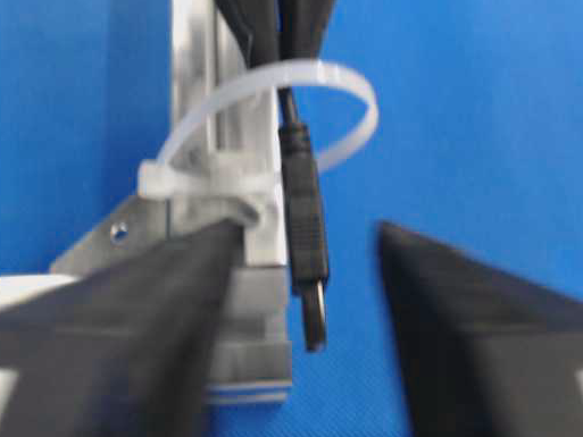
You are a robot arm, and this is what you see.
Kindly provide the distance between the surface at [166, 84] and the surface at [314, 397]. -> 11.0 cm
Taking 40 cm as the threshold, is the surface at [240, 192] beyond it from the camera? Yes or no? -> No
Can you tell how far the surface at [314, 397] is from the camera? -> 19.6 cm
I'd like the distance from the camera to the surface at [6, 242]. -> 20.7 cm
